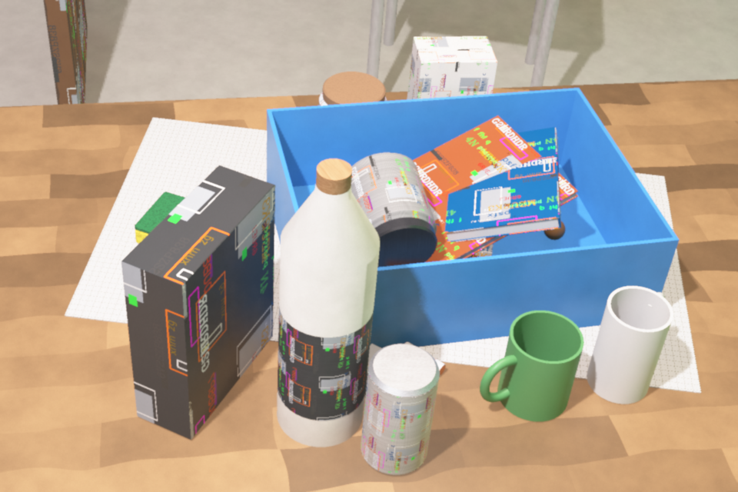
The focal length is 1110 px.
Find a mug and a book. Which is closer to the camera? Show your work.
Mug: at (627, 346), depth ≈ 111.2 cm
Book: at (510, 197), depth ≈ 125.6 cm
Depths: 111.2 < 125.6
Closer: mug
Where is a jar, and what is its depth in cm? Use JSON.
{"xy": [395, 207], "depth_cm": 116.9}
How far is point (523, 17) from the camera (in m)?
3.120
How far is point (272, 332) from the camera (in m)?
1.198
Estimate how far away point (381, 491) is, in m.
1.060
